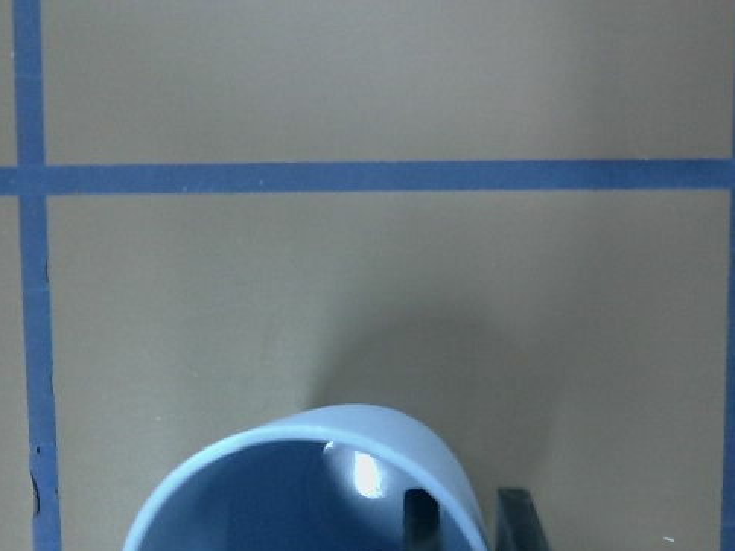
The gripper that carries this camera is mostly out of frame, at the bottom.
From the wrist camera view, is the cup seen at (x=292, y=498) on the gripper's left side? Yes.
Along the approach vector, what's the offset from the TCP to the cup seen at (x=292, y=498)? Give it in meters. 0.060 m.
